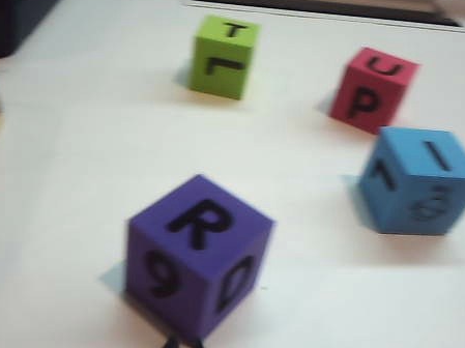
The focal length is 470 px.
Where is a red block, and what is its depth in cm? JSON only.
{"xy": [376, 79], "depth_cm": 37.4}
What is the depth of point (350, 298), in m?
0.260
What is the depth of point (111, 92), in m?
0.393
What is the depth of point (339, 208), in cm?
31.8
